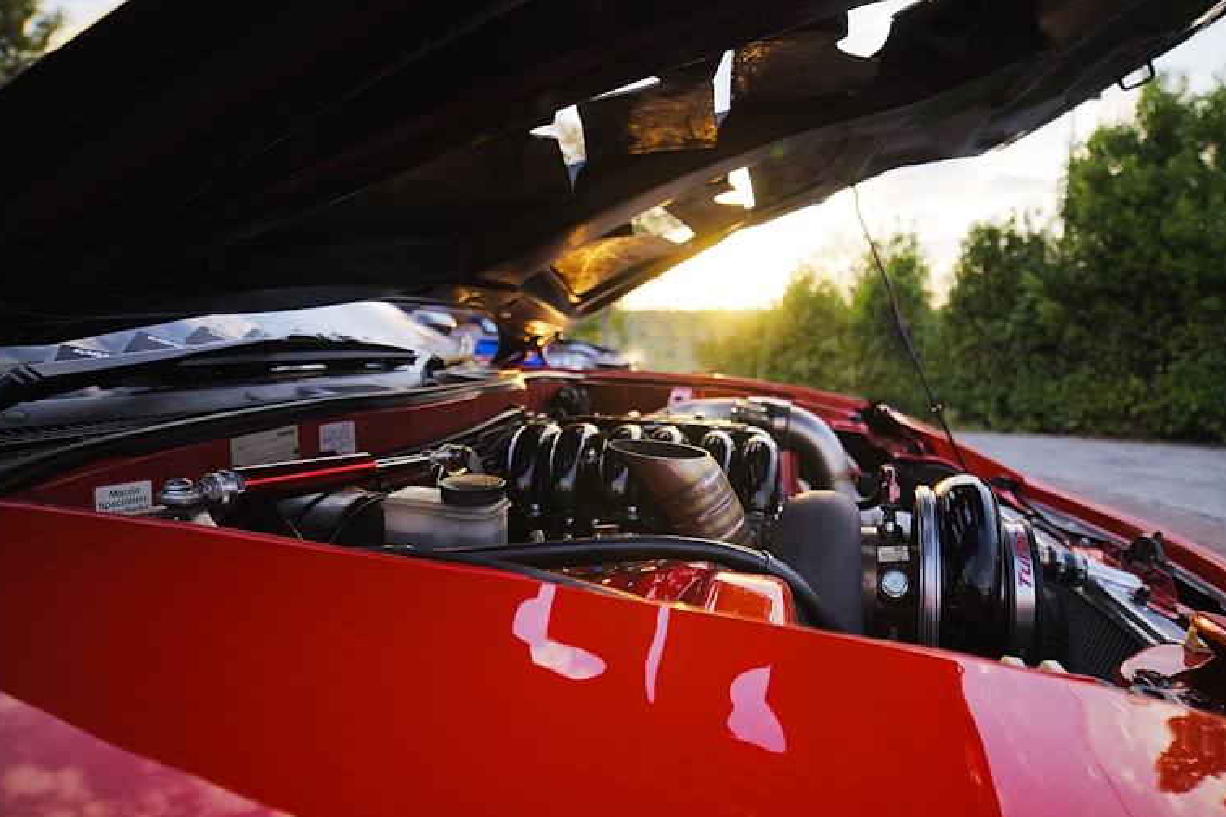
How far do you reckon the black rubber hose at (657, 550) is from the coolant reservoir at (448, 513)?
1. 0.47 m 2. 0.22 m

2

